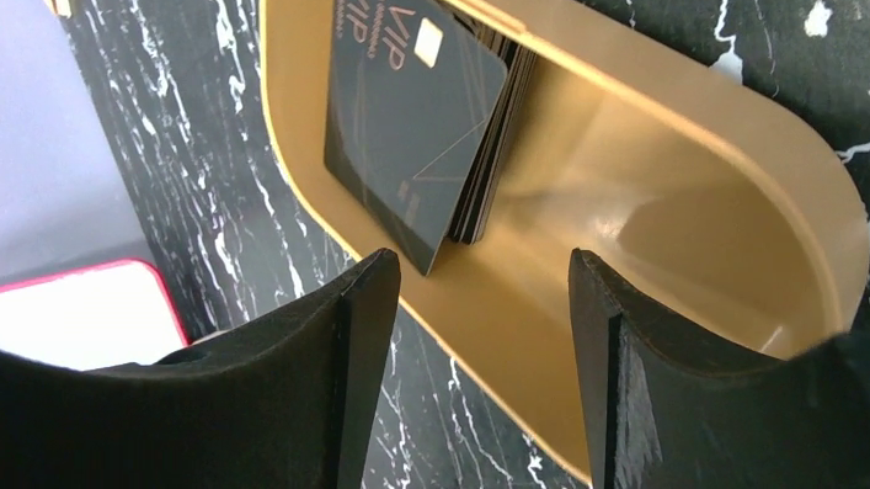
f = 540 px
Input: When the black credit card near <417, 79> is moved to the tan tray near <668, 174>, does it go right or left in the photo?
Output: right
Input: Which vertical direction in the frame gets the tan tray near <668, 174> over to the black credit card near <417, 79>?
Output: up
